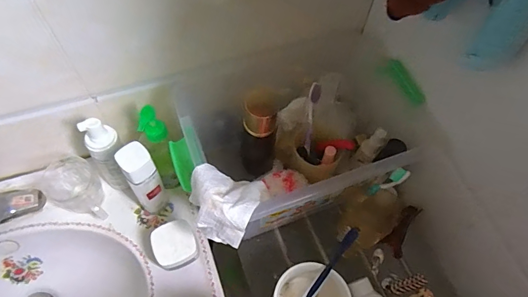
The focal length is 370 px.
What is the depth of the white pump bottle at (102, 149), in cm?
56.4
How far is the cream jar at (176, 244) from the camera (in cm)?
56.8
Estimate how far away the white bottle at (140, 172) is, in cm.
54.7
